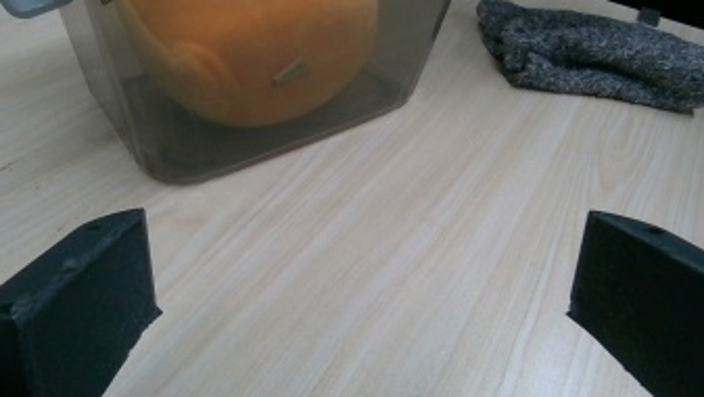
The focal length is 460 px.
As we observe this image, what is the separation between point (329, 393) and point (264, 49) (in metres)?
0.153

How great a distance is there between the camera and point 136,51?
0.580 ft

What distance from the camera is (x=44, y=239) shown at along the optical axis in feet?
0.672

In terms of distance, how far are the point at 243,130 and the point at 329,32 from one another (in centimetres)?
6.7

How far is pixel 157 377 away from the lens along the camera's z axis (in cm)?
17.1

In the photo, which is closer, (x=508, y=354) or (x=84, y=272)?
(x=84, y=272)

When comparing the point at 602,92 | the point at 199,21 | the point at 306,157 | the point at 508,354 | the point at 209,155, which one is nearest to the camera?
the point at 199,21

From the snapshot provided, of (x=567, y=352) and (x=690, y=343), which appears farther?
(x=567, y=352)

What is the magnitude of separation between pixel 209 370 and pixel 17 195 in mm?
142

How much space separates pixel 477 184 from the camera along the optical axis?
0.278 metres

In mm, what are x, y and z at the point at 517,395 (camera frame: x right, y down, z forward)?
(67, 81, 191)

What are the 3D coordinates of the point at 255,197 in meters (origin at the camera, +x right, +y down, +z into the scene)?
(-0.053, -0.001, 0.244)

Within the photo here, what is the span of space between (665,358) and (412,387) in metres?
0.131

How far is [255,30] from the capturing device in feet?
0.650

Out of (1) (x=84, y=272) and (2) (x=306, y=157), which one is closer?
(1) (x=84, y=272)

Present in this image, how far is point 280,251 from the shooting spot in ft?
0.728

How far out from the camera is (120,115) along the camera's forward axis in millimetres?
218

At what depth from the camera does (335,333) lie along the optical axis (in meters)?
0.197

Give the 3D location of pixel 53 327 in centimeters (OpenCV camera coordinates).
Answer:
(-4.1, 1.8, 5.9)

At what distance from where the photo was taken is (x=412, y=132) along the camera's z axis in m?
0.306

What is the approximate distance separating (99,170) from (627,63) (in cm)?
38.3

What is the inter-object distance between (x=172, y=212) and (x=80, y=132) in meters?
0.088

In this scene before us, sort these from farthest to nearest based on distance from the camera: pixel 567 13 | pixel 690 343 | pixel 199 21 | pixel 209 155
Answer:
1. pixel 567 13
2. pixel 209 155
3. pixel 199 21
4. pixel 690 343
